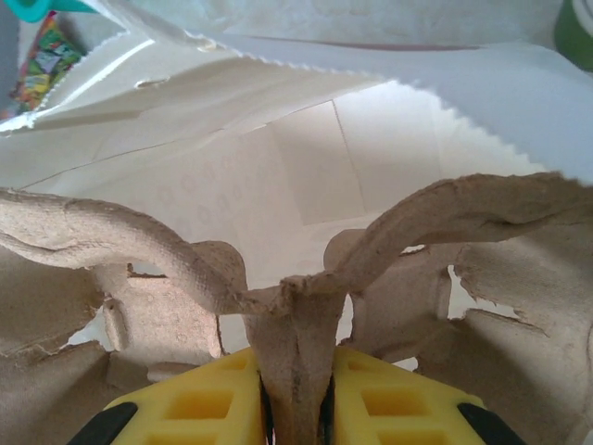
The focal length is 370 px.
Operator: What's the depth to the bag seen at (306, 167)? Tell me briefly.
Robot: About 367 millimetres from the camera.
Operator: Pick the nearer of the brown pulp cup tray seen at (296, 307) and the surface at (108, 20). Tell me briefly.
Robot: Going with the brown pulp cup tray seen at (296, 307).
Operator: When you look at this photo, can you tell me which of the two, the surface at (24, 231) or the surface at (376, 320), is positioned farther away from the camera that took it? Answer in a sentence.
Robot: It's the surface at (376, 320).
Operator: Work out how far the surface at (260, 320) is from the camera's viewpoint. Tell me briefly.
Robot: Estimated at 70 millimetres.
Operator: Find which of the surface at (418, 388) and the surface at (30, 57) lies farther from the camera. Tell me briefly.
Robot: Probably the surface at (30, 57).
